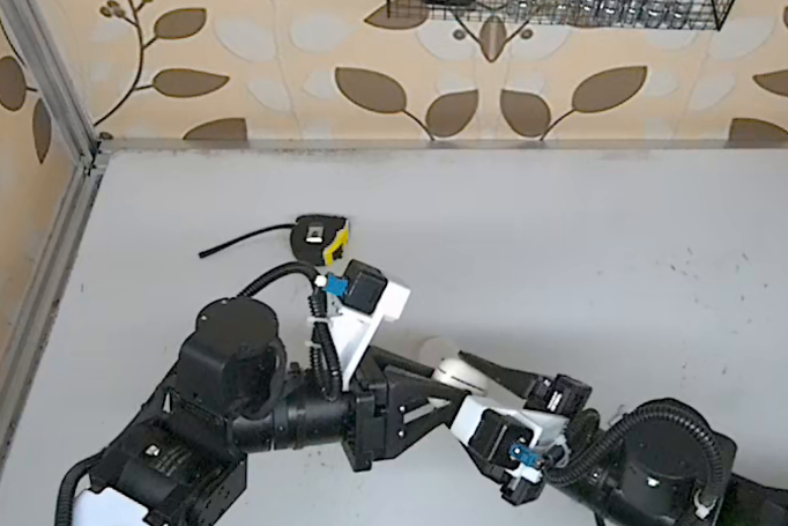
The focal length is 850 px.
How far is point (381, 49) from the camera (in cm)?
113.6
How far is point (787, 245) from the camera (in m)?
1.110
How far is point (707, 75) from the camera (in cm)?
116.6
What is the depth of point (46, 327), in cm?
105.7
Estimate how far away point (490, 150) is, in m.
1.253
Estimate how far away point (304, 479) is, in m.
0.922
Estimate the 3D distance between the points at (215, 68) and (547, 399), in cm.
73.3
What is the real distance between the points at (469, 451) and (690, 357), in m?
0.455
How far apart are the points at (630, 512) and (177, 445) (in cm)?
30.7
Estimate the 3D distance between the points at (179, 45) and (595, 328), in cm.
66.0
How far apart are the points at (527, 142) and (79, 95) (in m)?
0.645
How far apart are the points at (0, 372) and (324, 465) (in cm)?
44.2
